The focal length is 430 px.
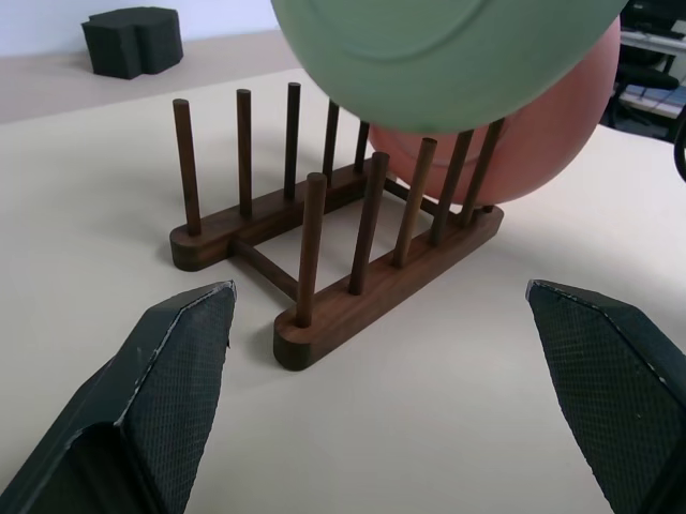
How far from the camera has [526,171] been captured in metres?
0.270

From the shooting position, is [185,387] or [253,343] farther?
[253,343]

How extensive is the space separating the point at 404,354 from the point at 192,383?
0.153 metres

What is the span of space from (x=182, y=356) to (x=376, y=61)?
6.45 inches

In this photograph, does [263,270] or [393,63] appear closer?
[393,63]

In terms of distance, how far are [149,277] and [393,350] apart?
0.140 m

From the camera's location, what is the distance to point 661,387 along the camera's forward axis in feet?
0.199

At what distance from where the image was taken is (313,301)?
0.643 feet

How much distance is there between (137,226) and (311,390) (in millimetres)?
165

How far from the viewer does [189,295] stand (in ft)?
0.284

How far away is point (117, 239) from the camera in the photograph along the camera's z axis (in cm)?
26.0

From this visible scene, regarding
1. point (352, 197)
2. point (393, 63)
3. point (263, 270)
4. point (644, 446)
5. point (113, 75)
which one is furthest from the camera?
point (113, 75)

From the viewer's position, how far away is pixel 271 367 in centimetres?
19.8

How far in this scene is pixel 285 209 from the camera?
290mm

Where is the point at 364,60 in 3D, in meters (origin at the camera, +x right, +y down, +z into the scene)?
(0.011, -0.091, 0.194)

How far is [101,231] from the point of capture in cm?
26.3

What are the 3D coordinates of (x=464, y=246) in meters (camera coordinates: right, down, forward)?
(0.083, -0.008, 0.286)

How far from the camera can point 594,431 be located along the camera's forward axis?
3.01 inches

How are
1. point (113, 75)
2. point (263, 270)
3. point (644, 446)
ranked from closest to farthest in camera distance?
point (644, 446), point (263, 270), point (113, 75)

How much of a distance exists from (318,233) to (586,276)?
0.695 ft

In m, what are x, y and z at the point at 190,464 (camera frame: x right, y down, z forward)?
(-0.026, 0.036, 0.072)

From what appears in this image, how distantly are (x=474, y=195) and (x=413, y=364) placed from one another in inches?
5.04
